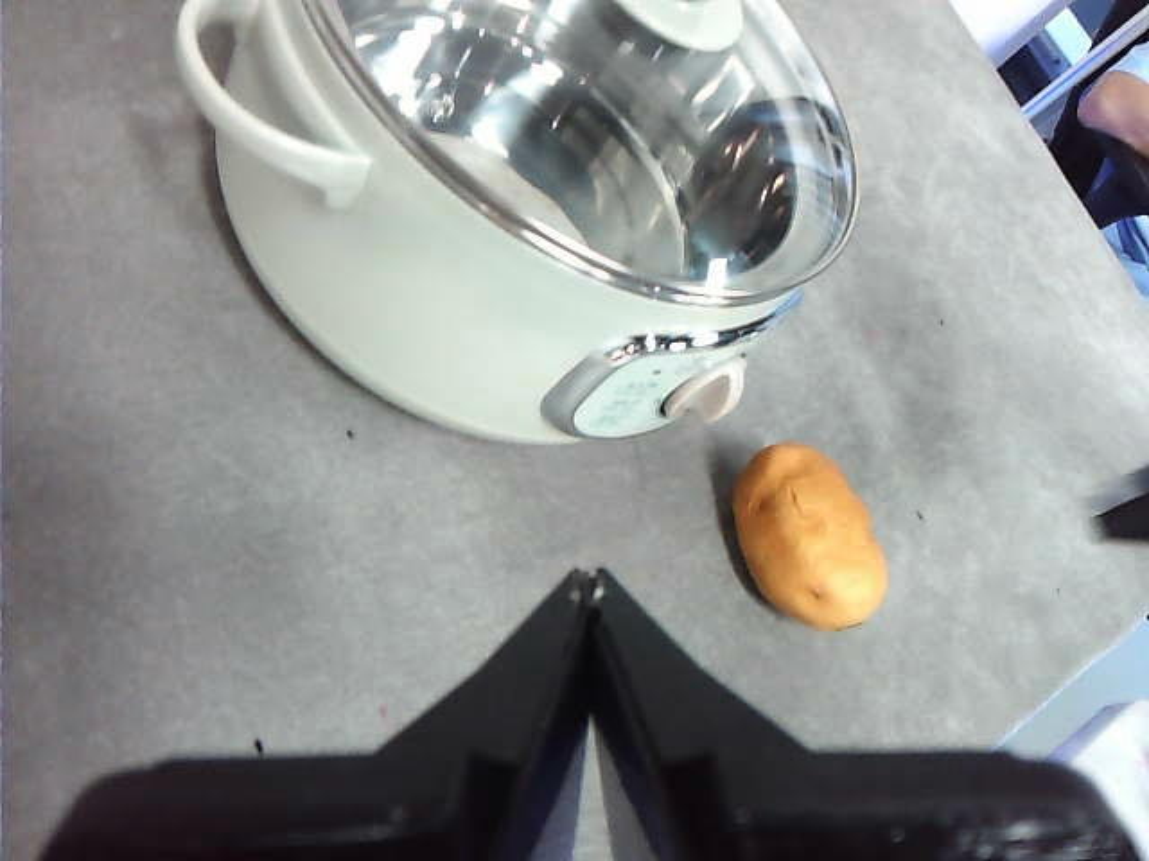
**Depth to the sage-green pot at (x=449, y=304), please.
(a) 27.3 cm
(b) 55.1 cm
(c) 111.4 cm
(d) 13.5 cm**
(a) 27.3 cm

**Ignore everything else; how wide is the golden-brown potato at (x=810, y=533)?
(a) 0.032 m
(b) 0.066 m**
(b) 0.066 m

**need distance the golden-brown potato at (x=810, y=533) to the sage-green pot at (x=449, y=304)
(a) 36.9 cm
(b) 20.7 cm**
(b) 20.7 cm

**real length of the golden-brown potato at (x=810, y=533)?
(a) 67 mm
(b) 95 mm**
(b) 95 mm

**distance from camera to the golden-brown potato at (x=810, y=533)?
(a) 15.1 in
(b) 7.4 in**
(a) 15.1 in

